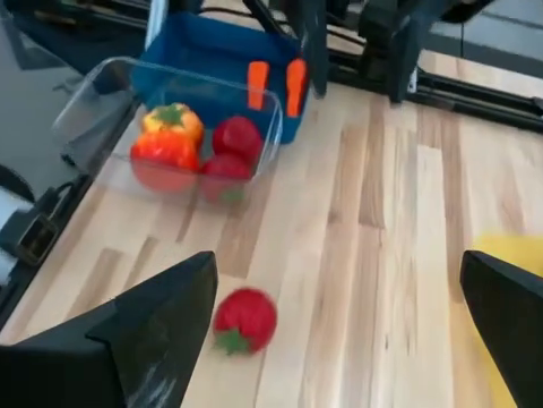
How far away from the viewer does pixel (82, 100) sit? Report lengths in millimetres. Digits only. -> 478
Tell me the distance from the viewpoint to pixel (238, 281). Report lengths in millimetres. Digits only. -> 455
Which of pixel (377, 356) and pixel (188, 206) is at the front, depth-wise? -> pixel (377, 356)
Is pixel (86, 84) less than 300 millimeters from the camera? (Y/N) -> N
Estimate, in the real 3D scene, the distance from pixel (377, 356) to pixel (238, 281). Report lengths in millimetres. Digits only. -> 187
